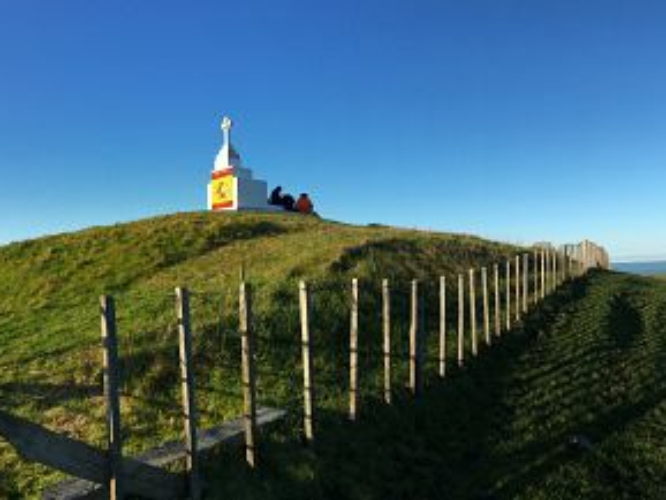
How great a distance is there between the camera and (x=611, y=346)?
19.1 metres

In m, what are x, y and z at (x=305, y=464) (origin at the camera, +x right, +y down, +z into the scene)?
(-0.45, 3.02, 9.90)

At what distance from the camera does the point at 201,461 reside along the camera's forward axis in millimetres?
9044

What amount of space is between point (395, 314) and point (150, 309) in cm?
667

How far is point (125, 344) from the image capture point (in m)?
15.2

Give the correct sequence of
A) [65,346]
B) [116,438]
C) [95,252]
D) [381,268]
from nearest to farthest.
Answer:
[116,438], [65,346], [381,268], [95,252]

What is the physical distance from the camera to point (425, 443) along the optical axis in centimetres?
1184

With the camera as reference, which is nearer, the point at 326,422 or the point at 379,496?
the point at 379,496

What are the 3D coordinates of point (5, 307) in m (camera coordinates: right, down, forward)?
(-12.42, 2.18, 25.08)

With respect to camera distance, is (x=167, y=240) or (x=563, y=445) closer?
(x=563, y=445)

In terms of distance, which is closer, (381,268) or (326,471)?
(326,471)

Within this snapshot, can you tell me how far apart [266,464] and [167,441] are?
4.73 ft

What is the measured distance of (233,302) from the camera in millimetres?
18535

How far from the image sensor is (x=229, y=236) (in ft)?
117

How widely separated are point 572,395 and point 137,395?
8.57 metres

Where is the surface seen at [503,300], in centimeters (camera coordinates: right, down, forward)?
(537, 166, 2371)

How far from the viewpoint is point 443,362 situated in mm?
14770

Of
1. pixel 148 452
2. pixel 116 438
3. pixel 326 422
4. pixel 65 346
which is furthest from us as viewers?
pixel 65 346

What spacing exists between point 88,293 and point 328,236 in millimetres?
11981

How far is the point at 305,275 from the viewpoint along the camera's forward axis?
21688mm

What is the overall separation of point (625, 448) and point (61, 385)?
33.8 ft

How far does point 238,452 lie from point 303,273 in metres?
12.5

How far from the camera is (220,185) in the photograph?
48.7 m
